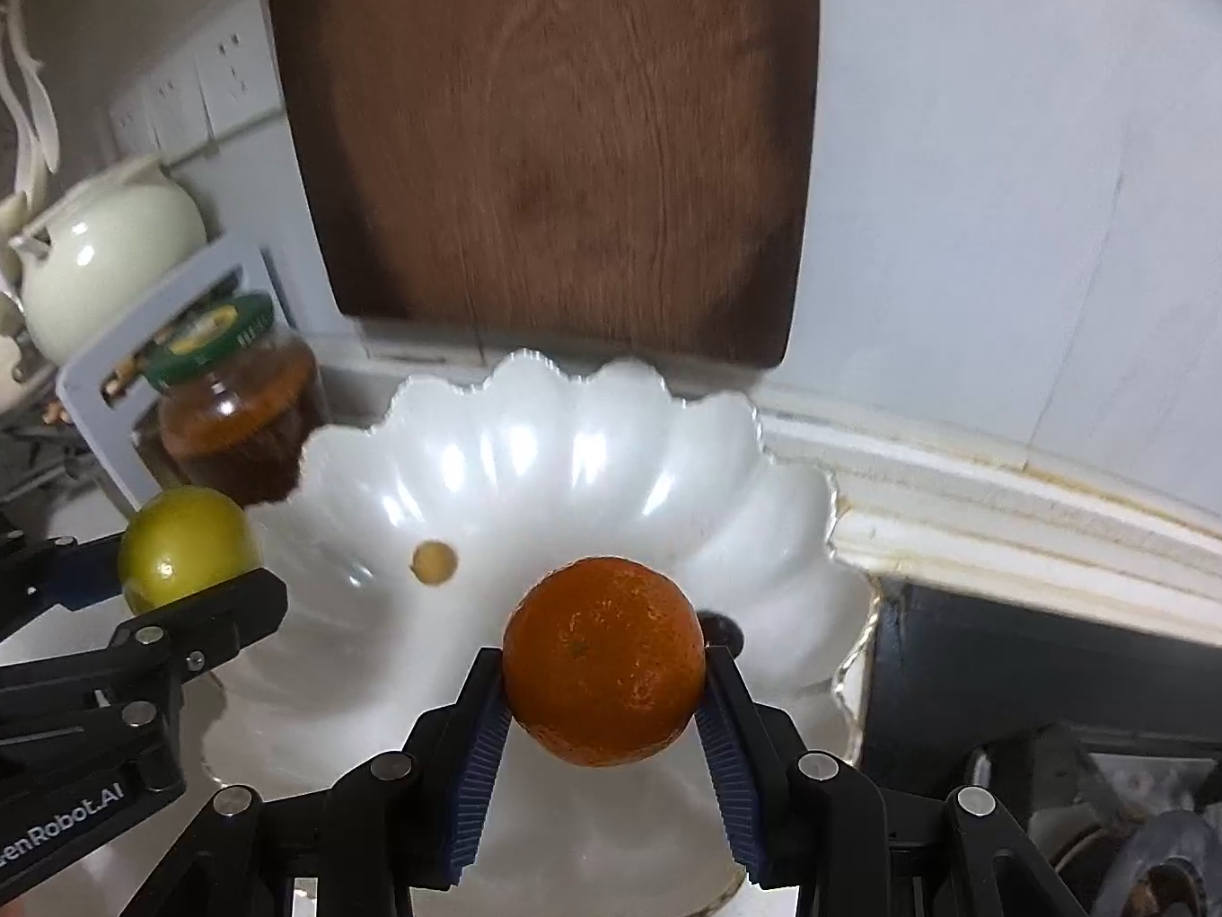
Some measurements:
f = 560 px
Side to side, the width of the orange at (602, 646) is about 4 cm.
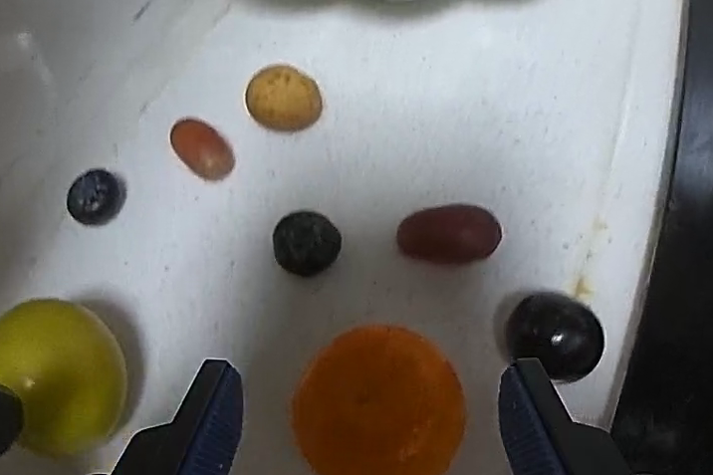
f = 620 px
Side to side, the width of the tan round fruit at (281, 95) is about 3 cm.
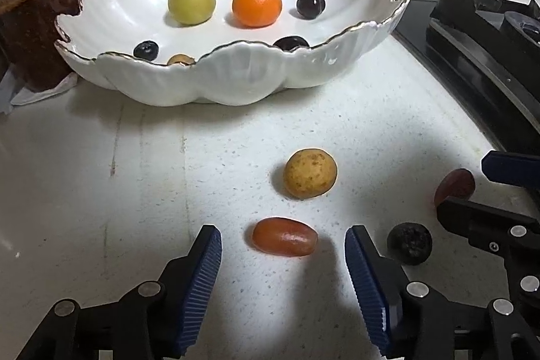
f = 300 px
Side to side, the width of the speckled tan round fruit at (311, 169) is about 3 cm.
